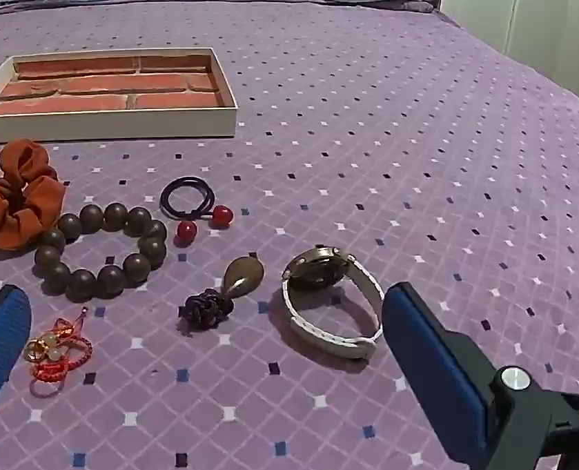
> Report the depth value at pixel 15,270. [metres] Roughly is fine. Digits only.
0.27
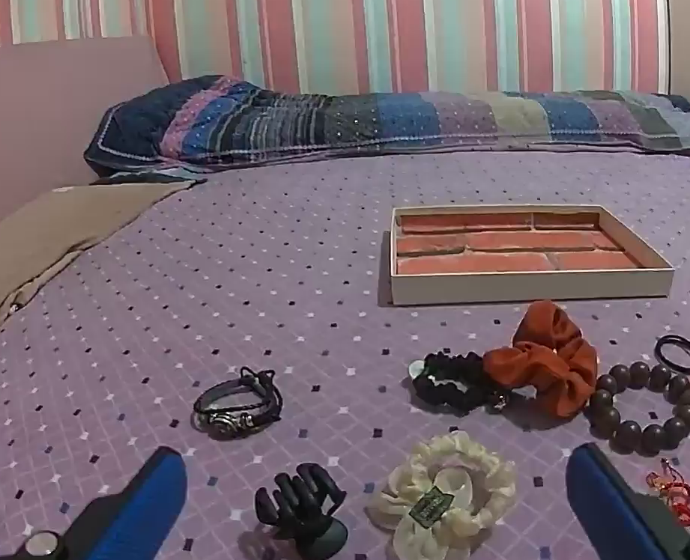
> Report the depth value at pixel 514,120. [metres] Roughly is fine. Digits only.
1.22
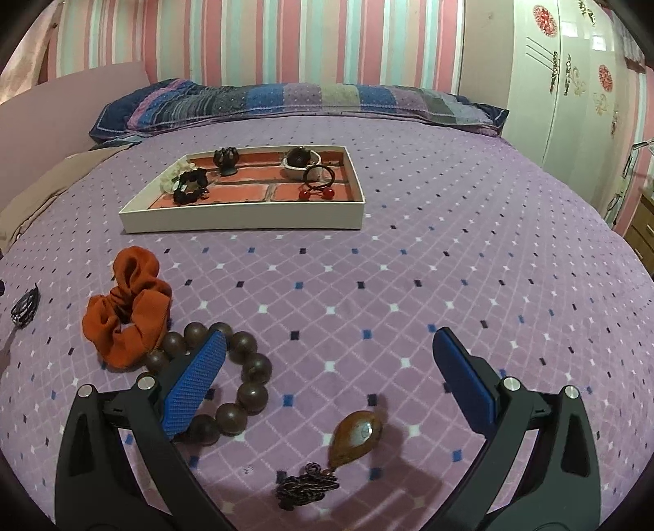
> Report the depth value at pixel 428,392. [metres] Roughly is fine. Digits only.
0.14
